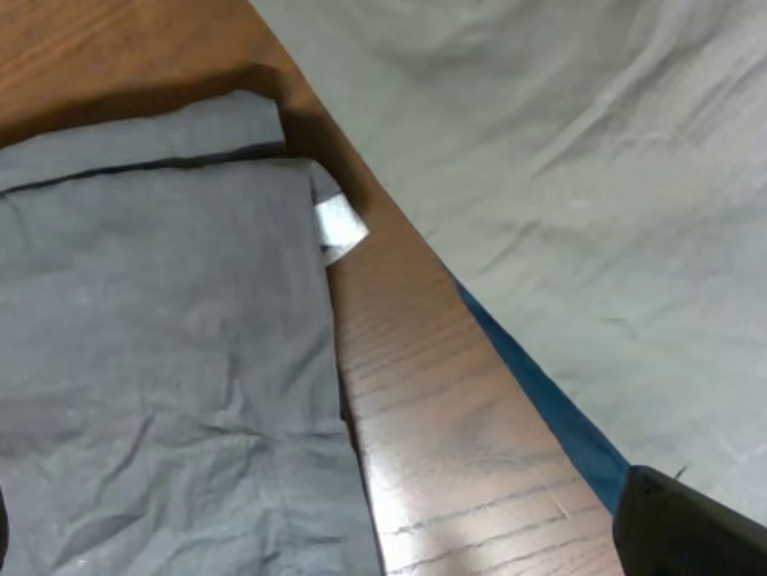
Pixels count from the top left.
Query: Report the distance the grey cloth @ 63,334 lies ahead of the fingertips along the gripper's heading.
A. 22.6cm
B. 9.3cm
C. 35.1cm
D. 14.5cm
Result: A
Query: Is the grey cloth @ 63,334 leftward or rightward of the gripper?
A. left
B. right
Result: A
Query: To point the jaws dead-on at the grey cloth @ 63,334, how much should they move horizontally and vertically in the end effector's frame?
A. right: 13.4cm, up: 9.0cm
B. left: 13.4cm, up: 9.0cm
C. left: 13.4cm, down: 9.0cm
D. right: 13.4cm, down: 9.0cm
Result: C
